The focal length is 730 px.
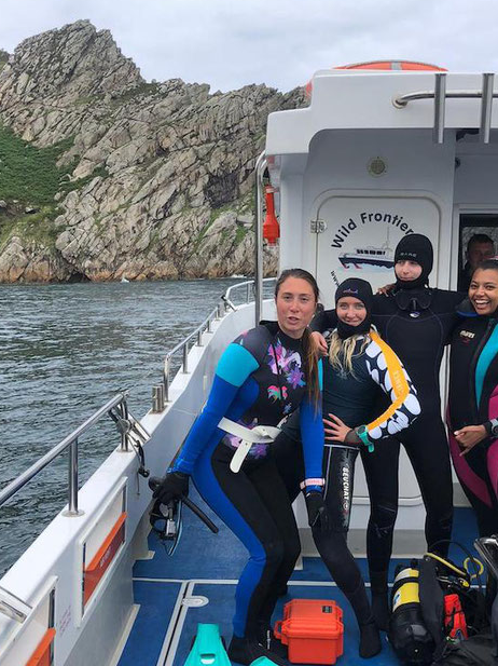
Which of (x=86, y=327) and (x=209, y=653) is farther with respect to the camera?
(x=86, y=327)

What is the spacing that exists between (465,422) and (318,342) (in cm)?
89

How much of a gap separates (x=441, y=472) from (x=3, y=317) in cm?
3281

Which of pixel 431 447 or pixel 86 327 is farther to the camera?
pixel 86 327

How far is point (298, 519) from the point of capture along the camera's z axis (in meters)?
3.91

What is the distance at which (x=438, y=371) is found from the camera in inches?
127

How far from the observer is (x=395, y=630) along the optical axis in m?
2.95

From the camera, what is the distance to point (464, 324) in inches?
127

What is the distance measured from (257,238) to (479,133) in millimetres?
1559

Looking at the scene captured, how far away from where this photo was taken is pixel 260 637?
3.01 m

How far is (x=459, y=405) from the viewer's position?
326cm

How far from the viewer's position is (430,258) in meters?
3.19

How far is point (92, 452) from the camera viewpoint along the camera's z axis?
10.9 meters

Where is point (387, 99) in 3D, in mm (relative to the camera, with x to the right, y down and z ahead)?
(638, -1071, 3330)

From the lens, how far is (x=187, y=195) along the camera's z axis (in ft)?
247

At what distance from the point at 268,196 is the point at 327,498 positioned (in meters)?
2.83

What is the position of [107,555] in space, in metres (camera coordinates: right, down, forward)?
(-0.56, 0.88, 2.90)

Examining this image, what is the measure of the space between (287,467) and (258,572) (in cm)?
60

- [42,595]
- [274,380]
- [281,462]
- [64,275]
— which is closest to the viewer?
[42,595]

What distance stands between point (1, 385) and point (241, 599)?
16.6 m

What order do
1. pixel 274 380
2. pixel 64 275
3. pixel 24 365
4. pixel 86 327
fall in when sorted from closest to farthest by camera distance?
pixel 274 380
pixel 24 365
pixel 86 327
pixel 64 275

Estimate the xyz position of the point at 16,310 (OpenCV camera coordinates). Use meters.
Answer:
(-11.67, -1.13, 37.40)
